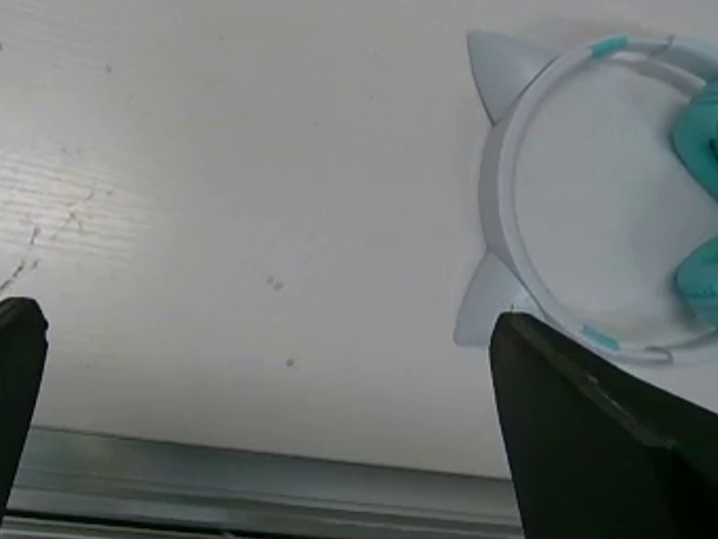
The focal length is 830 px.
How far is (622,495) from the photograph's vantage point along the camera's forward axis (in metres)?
0.093

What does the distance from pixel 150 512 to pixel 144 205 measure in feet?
0.483

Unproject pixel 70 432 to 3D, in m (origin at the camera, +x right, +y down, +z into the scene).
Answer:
(-0.135, 0.076, 0.382)

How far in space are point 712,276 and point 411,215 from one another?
161mm

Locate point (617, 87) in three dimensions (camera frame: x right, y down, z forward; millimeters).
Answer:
(150, -106, 487)

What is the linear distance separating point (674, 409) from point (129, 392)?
0.329 m

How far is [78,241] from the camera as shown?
0.384m

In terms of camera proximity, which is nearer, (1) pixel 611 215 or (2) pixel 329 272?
(2) pixel 329 272

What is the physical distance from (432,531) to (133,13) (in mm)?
306

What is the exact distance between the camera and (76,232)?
0.384m

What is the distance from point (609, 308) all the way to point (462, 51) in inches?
6.57

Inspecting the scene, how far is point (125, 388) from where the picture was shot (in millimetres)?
391

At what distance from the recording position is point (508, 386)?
14.0 cm

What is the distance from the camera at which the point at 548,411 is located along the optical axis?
0.119 m

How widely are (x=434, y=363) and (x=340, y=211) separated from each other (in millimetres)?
95

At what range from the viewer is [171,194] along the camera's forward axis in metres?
0.399

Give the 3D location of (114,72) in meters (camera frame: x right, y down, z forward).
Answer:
(-0.119, -0.096, 0.391)

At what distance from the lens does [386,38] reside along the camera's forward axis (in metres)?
0.439

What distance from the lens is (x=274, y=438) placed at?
41.5 centimetres

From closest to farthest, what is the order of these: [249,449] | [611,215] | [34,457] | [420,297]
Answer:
[34,457] < [249,449] < [420,297] < [611,215]

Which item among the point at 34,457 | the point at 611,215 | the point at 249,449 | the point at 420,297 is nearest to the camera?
the point at 34,457

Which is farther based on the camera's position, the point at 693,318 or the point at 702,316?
the point at 693,318

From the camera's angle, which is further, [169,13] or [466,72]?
[466,72]
